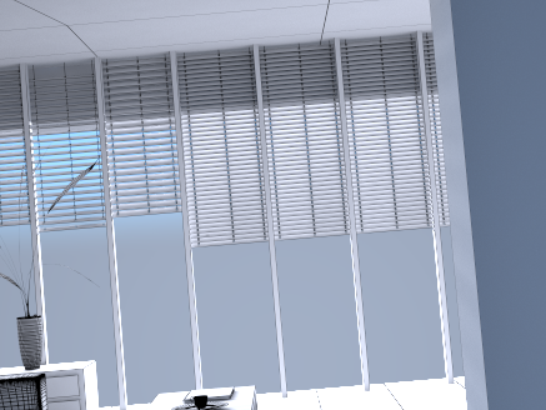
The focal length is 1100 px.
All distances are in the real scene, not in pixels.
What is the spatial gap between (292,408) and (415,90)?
296cm

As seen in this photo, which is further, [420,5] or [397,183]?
[397,183]

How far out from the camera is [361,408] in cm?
851

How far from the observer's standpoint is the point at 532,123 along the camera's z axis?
10.9 feet

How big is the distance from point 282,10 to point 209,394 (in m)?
3.01

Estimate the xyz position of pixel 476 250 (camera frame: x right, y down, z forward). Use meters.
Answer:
(0.61, 0.14, 3.30)

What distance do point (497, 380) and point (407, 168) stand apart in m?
6.41

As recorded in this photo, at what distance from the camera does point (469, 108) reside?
10.9ft

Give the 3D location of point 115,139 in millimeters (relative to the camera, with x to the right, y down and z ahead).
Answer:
(-1378, -576, 9651)

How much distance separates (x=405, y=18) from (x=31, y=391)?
4.14m

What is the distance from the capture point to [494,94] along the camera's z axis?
3312 millimetres

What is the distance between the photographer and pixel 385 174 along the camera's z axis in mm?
9618

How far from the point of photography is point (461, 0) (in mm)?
3322

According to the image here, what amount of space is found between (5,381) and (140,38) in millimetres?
2968

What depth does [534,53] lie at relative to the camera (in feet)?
10.9

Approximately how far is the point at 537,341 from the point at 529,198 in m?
0.43

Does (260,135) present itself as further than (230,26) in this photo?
Yes

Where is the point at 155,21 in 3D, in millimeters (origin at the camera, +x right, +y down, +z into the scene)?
(-886, -1383, 8292)

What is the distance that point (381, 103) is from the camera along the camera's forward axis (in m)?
9.63

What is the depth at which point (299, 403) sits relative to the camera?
9.06m

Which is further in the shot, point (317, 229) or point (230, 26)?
point (317, 229)
